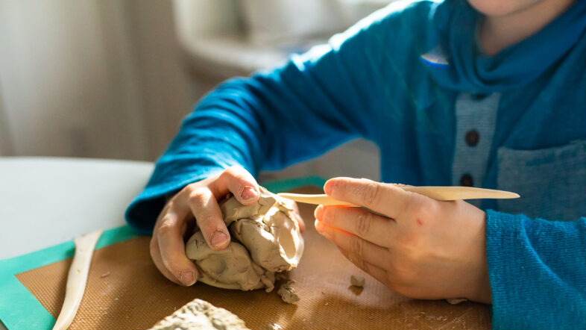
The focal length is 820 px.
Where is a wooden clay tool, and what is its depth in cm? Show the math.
Pixel: (420, 190)
Edge pixels: (279, 195), (519, 195)
Size in pixels = 519 - 279 = 240 px
Physical size ≈ 14.5 cm
Distance from the camera = focal length * physical size / size in pixels = 820 * 14.5 / 240 = 49.5 cm
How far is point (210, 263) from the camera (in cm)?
52.0
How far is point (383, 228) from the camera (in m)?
0.500
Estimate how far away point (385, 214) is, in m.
0.496
